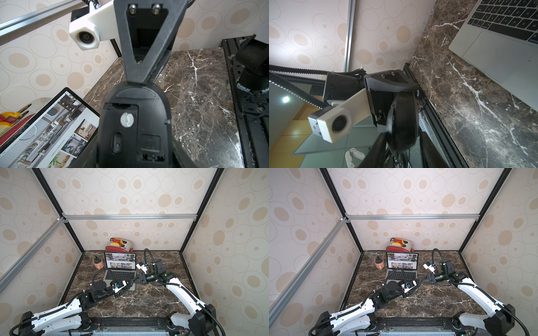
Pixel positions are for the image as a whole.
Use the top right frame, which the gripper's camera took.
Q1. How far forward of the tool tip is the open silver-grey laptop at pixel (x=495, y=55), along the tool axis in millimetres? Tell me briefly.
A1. About 191 millimetres.

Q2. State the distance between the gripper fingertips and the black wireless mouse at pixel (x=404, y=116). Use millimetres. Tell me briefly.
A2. Approximately 19 millimetres.

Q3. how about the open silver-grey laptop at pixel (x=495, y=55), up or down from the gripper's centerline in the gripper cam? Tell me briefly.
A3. Direction: up.

